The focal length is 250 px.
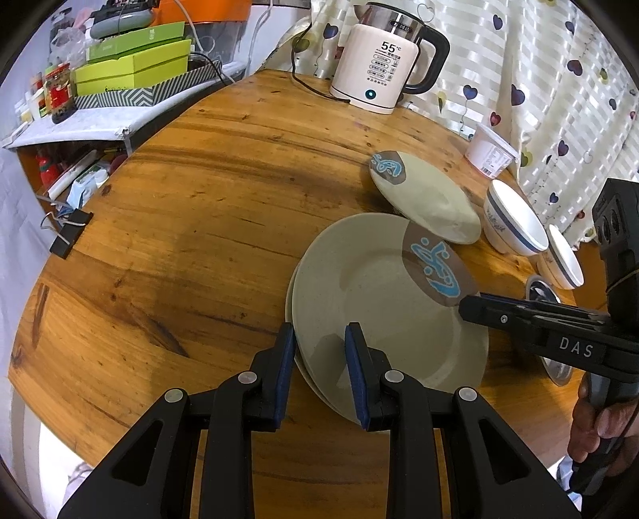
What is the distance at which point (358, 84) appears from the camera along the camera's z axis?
370 mm

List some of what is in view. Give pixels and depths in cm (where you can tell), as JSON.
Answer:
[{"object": "white plastic tub", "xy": [491, 150], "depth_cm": 35.8}, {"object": "binder clip", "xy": [70, 236]}, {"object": "white kettle", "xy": [383, 60]}, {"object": "round wooden table", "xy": [192, 240], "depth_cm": 16.4}]

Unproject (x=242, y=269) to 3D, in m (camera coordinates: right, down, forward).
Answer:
(-0.052, 0.001, 0.163)

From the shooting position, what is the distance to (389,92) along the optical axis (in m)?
0.380

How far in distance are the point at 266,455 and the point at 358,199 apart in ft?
0.737

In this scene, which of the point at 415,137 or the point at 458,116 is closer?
the point at 415,137

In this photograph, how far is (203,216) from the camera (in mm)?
177

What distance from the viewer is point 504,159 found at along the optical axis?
1.168 feet

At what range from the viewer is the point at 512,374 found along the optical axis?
0.166 metres

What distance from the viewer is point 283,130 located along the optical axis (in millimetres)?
277

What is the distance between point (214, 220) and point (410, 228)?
0.504 ft

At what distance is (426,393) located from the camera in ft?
0.221

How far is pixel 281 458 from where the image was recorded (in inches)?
4.12

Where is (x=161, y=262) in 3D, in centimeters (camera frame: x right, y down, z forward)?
(-11.0, -0.3, 14.9)

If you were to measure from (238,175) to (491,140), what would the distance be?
468mm

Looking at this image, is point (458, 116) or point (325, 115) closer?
point (325, 115)

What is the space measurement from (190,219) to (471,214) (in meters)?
0.299

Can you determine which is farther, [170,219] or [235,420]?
[170,219]
